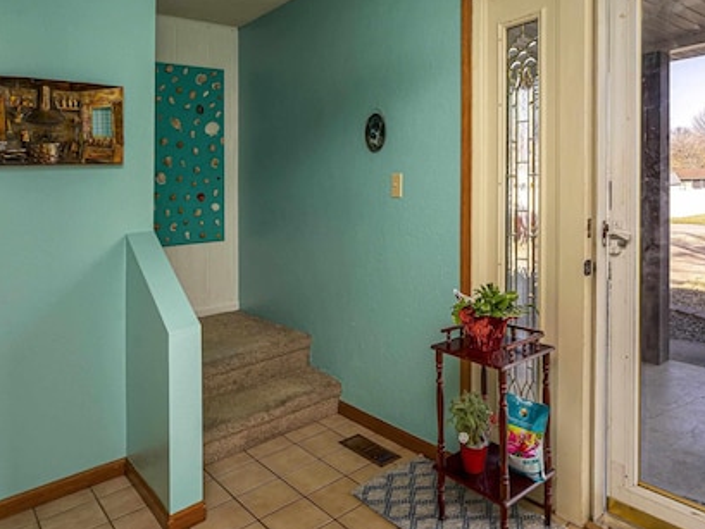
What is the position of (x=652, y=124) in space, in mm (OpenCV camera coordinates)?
(1109, -516, 1923)

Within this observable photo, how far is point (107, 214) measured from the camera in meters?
2.68

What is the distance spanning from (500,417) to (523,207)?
0.89m

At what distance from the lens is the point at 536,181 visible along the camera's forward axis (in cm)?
223

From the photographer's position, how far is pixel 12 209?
8.11 feet

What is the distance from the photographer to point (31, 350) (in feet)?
8.39

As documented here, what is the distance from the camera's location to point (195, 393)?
2.33 metres

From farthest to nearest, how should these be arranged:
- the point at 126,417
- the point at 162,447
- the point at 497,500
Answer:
the point at 126,417 > the point at 162,447 > the point at 497,500

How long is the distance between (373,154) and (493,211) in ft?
2.73

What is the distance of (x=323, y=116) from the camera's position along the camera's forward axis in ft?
10.9

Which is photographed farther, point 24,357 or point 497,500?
point 24,357

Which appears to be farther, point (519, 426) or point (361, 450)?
point (361, 450)

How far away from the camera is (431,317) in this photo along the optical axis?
2.68 metres

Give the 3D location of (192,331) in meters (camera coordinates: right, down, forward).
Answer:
(-0.65, 0.27, 2.32)

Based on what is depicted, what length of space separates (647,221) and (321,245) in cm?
195

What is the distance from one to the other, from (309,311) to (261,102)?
5.04ft

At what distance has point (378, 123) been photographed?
2.88m

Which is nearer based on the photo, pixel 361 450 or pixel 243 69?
pixel 361 450

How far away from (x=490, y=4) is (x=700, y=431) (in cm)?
192

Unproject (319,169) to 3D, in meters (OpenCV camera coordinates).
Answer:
(-0.19, -0.59, 3.38)

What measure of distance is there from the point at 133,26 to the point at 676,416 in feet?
9.53

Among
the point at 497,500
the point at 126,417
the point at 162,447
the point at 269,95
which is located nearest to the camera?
the point at 497,500

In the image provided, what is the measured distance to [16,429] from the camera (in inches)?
100.0
